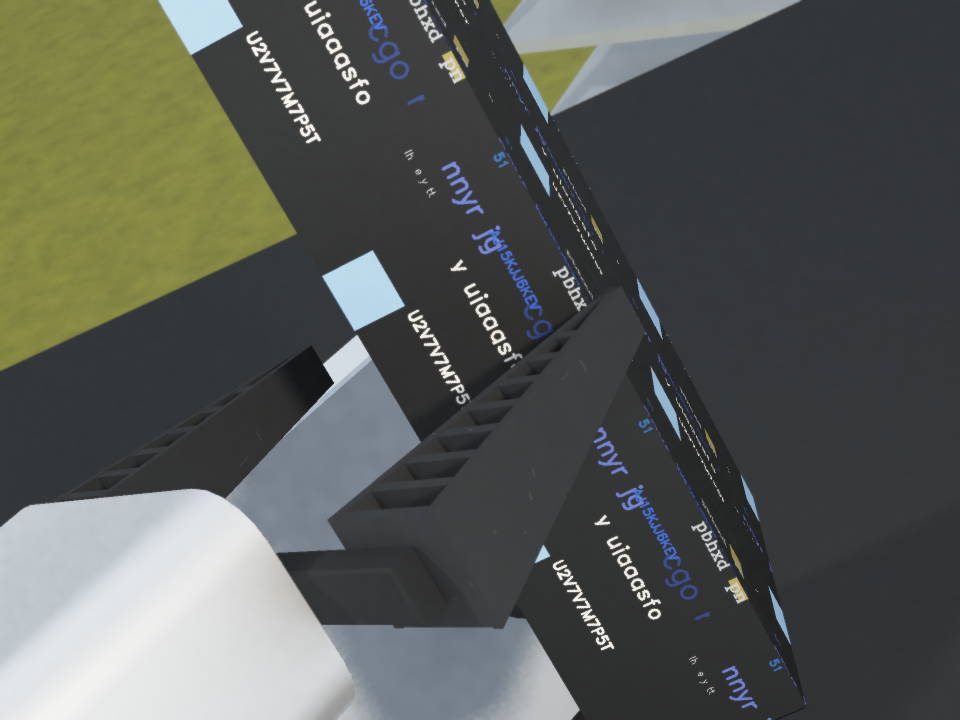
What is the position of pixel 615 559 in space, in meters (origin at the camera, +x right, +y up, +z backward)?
(0.025, -0.037, -0.327)

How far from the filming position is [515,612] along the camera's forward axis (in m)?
0.534

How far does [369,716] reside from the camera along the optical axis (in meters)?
0.530

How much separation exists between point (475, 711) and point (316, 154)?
30.3 cm

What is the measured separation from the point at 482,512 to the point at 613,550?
74 millimetres

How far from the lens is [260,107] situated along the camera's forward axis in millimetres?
298

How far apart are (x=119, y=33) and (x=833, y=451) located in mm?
3759

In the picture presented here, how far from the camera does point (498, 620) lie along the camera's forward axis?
254 mm

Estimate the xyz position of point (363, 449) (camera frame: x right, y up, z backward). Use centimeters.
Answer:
(-3.3, -2.6, -50.9)

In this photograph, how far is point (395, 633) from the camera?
1.745ft

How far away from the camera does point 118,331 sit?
0.954m

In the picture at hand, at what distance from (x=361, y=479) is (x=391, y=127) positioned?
0.739ft

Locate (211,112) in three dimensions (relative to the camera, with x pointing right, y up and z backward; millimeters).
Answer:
(-548, 505, -3625)

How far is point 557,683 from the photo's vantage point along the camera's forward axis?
0.594 m

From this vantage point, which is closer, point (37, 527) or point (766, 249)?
point (37, 527)

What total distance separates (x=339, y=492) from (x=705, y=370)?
0.945 feet

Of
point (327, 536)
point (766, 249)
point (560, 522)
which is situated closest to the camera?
point (560, 522)

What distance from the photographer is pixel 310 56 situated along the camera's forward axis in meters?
0.295

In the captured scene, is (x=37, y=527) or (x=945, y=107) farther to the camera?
(x=945, y=107)

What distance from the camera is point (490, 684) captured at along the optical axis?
568 millimetres

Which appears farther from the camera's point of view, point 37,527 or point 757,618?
point 757,618

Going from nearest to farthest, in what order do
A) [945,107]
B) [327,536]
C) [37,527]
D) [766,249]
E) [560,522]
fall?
[37,527]
[560,522]
[327,536]
[766,249]
[945,107]
